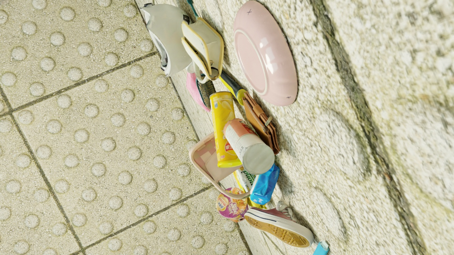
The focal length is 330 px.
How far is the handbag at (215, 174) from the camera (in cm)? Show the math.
Edge pixels: (198, 142), (245, 198)
Real span across the line of sight ≈ 23.4 cm
Span in pixels = √((245 − 198)² + (198 − 142)²) = 73 px
Distance = focal length × real span ÷ span in pixels = 330 × 23.4 ÷ 73 = 105.8 cm
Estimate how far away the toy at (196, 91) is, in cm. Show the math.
Edge pixels: (188, 72), (205, 111)
Real span across the line of sight ≈ 17.5 cm
Span in pixels = √((205 − 188)² + (111 − 72)²) = 43 px
Distance = focal length × real span ÷ span in pixels = 330 × 17.5 ÷ 43 = 134.3 cm
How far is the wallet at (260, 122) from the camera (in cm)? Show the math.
Edge pixels: (242, 97), (279, 148)
Real span across the line of sight ≈ 14.5 cm
Span in pixels = √((279 − 242)² + (148 − 97)²) = 63 px
Distance = focal length × real span ÷ span in pixels = 330 × 14.5 ÷ 63 = 76.0 cm
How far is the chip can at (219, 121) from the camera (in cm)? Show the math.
Edge pixels: (219, 91), (230, 167)
Real span across the line of sight ≈ 22.0 cm
Span in pixels = √((230 − 219)² + (167 − 91)²) = 77 px
Distance = focal length × real span ÷ span in pixels = 330 × 22.0 ÷ 77 = 94.3 cm
